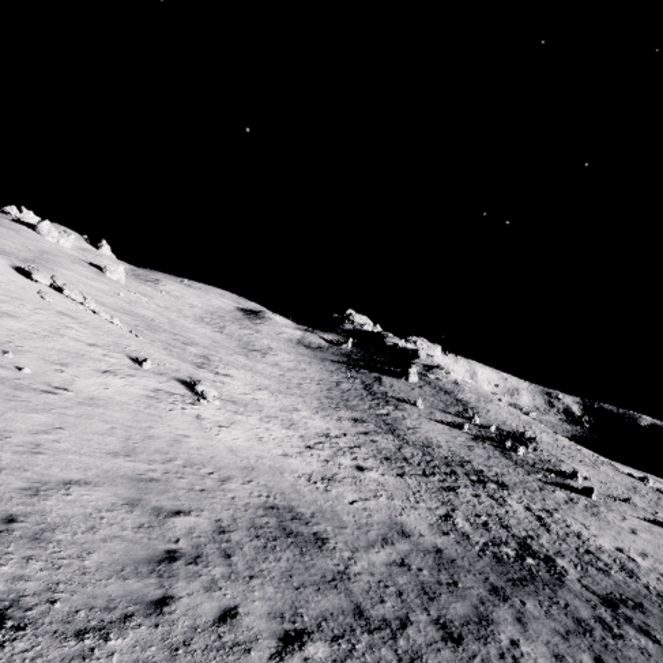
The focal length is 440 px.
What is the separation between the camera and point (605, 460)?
2597 inches

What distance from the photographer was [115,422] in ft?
51.6

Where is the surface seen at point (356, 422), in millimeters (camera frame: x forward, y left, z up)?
(40349, -2407, -8348)

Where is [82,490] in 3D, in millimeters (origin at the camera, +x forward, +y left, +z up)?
(10384, 5557, -3573)

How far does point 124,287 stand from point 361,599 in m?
60.1

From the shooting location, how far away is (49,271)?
44.6m

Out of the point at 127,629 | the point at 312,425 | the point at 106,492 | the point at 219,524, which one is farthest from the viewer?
the point at 312,425

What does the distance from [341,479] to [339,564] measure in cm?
924

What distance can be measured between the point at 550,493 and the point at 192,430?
1176 inches

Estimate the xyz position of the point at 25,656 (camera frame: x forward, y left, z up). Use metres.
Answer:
(5.46, 3.50, -3.74)

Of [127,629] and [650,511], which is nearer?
[127,629]

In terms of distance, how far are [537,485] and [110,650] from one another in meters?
37.9

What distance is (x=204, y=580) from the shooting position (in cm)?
859

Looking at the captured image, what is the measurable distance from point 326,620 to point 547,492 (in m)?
32.8

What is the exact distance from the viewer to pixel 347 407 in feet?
160

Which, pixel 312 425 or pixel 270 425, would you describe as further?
pixel 312 425

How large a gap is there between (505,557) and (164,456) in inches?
530

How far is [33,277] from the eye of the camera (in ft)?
81.6

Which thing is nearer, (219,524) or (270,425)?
(219,524)

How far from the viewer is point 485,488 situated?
29.7 metres

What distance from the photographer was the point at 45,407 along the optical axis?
1414 cm

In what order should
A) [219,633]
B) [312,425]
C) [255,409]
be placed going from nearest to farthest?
[219,633] < [255,409] < [312,425]

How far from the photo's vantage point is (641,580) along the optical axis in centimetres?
1984
